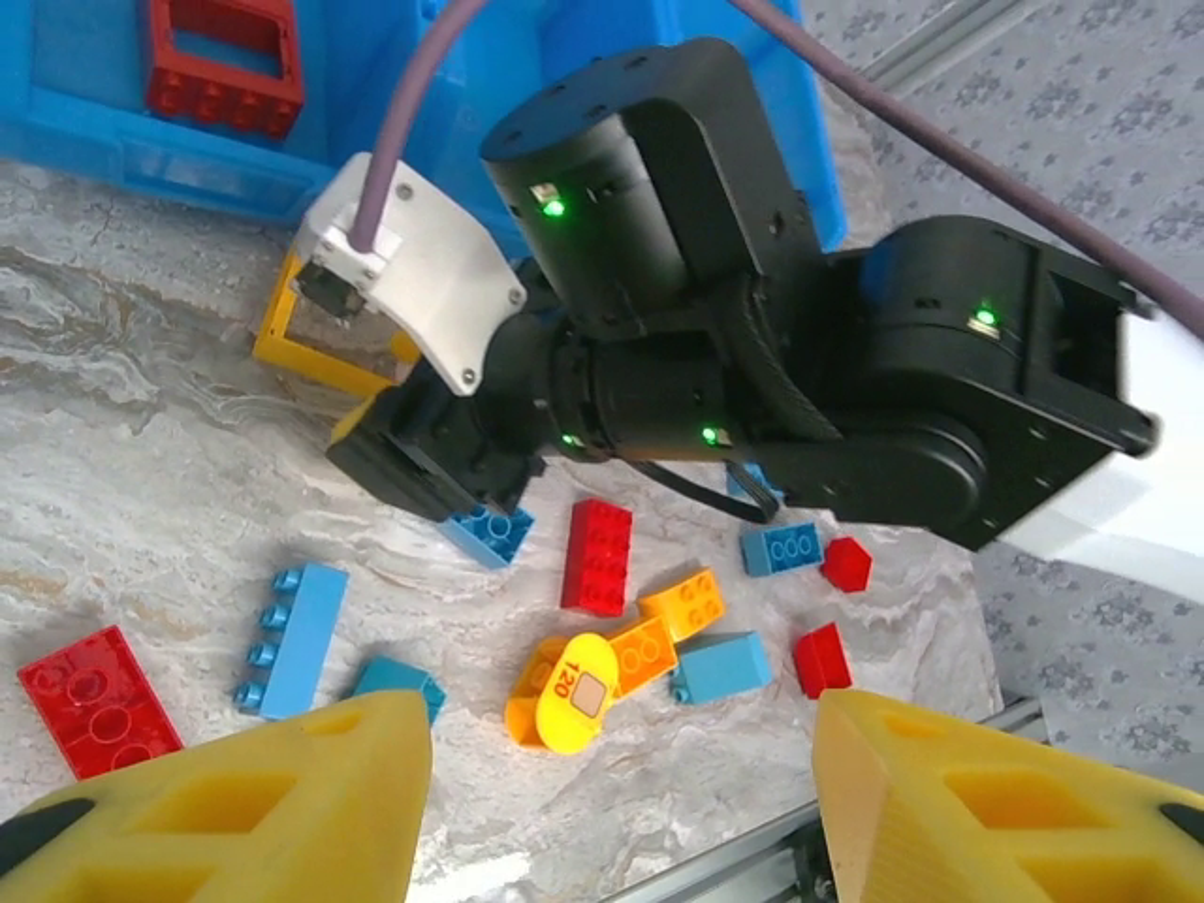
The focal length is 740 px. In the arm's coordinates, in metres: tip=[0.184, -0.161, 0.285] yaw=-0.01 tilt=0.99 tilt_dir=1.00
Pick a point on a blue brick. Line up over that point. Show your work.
Blue brick: at (298, 625)
Spot straight below the gripper: (196, 717)
Offset right in the image ≈ 0.026 m
Offset up in the image ≈ 0.036 m
Image right, in the arm's axes = (cos(yaw), sin(yaw)) = (cos(-0.01), sin(-0.01)) = (1.000, -0.010)
Image up, in the arm's axes = (-sin(yaw), cos(yaw)) = (0.010, 1.000)
Move = offset right · image right + offset up · image up = 0.026 · (1.000, -0.010) + 0.036 · (0.010, 1.000) = (0.026, 0.036) m
Target = tip + move = (0.184, -0.161) + (0.026, 0.036) = (0.210, -0.125) m
Distance to move = √(0.026² + 0.036²) = 0.044 m
Lined up before the move (within 0.02 m)? 0.044 ≥ 0.02, so no
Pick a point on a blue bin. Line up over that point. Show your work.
Blue bin: at (72, 113)
Spot straight below the gripper: (196, 717)
Offset right in the image ≈ -0.089 m
Offset up in the image ≈ 0.212 m
Image right, in the arm's axes = (cos(yaw), sin(yaw)) = (cos(-0.01), sin(-0.01)) = (1.000, -0.010)
Image up, in the arm's axes = (-sin(yaw), cos(yaw)) = (0.010, 1.000)
Move = offset right · image right + offset up · image up = -0.089 · (1.000, -0.010) + 0.212 · (0.010, 1.000) = (-0.087, 0.213) m
Target = tip + move = (0.184, -0.161) + (-0.087, 0.213) = (0.097, 0.052) m
Distance to move = √((-0.087)² + 0.213²) = 0.230 m
Lined up before the move (within 0.02 m)? 0.230 ≥ 0.02, so no
